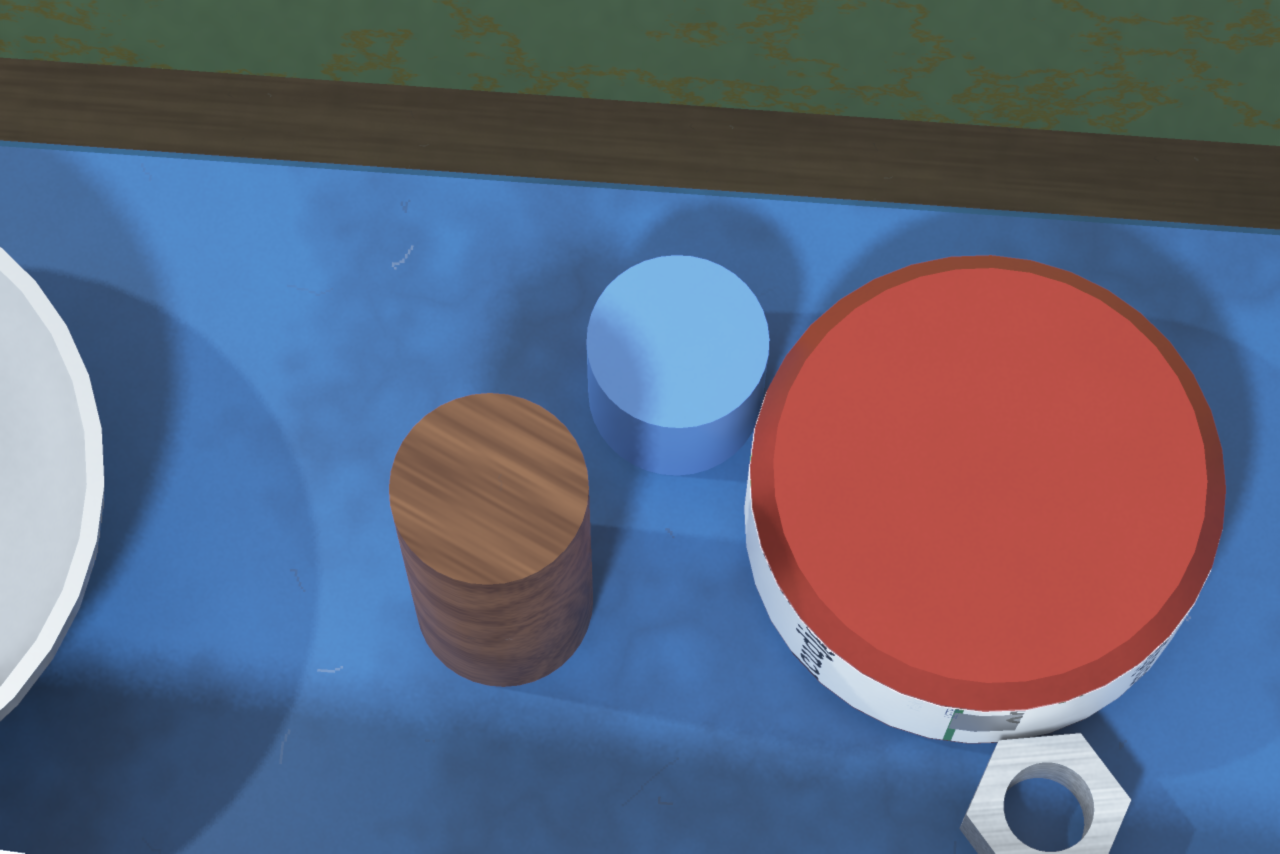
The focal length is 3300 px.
Camera-to-can at (982, 498) range? No need to be exact.
Answer:
23 inches
Looking at this photo, what's the depth of the nut at (1055, 765)? No need to be exact.
Answer:
23 inches
How far is it from the cylinder at (495, 537) over to the cap at (676, 364)? No need to be exact.
Answer:
3 inches
The surface at (583, 428) is it farther from camera than the cylinder at (495, 537)?
Answer:
Yes
How far is the nut at (1055, 765) located from the can at (982, 498)? No need to be exact.
Answer:
2 inches
From where this photo was taken, how far away is the cap at (676, 364)? No need to be exact.
Answer:
24 inches
The surface at (509, 154) and the surface at (431, 820): which is further from the camera?
Answer:
The surface at (509, 154)
How far does the surface at (502, 587) lie from the point of view of this shot? No need to be exact.
Answer:
21 inches
